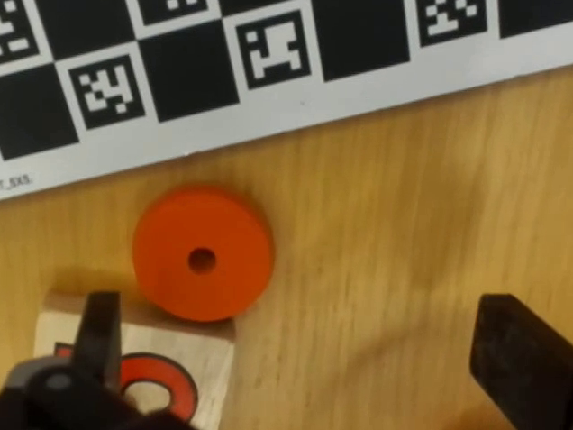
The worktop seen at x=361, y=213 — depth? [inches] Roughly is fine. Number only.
7
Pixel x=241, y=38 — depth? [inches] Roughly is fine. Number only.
6
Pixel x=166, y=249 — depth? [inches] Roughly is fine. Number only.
6
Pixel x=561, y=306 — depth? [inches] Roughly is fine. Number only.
8
